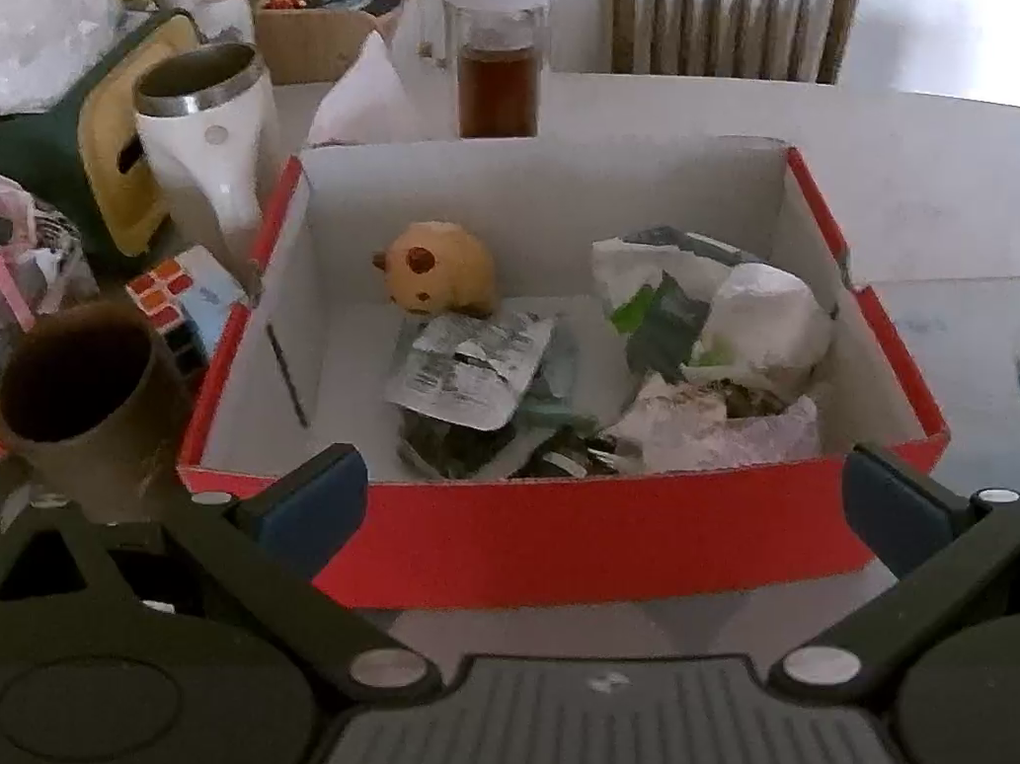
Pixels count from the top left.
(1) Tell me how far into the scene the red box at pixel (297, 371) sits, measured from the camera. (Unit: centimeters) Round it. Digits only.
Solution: 35
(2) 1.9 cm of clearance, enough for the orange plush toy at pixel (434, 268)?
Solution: No
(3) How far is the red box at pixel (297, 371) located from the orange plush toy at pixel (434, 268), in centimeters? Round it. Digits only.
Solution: 9
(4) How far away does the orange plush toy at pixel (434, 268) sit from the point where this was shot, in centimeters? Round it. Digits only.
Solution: 35
